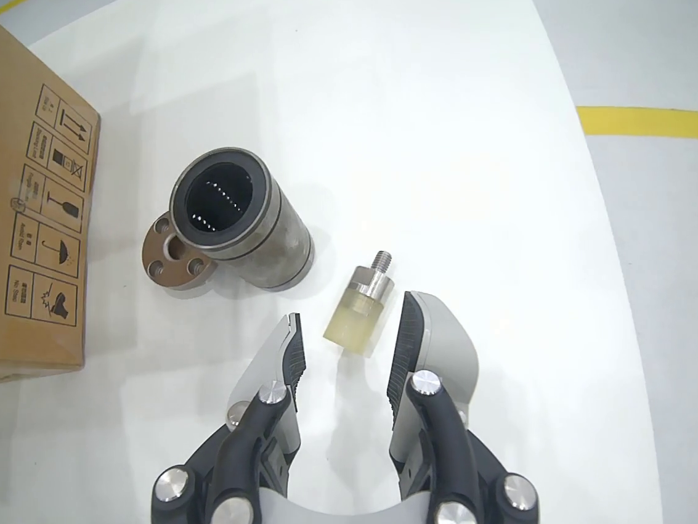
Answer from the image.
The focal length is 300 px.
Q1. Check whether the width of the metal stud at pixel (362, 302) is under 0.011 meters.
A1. nope

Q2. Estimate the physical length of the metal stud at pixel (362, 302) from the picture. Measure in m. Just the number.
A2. 0.060

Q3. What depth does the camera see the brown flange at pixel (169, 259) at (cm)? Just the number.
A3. 19.5

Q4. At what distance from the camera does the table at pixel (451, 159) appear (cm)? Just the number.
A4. 19.7

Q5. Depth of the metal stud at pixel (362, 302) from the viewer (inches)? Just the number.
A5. 6.6

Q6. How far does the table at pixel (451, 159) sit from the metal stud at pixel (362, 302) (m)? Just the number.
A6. 0.116

